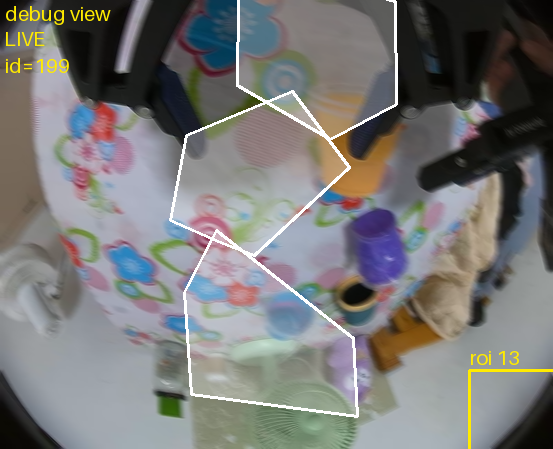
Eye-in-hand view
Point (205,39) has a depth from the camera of 118 millimeters.
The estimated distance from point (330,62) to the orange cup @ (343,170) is 96 millimeters.
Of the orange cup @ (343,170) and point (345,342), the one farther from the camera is point (345,342).
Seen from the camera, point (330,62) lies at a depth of 145 millimeters.
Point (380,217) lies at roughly 227 millimeters from the camera.
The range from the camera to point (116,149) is 150 millimeters.
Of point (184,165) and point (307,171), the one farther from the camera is point (307,171).
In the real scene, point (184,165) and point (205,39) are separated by 113 millimeters, point to point.
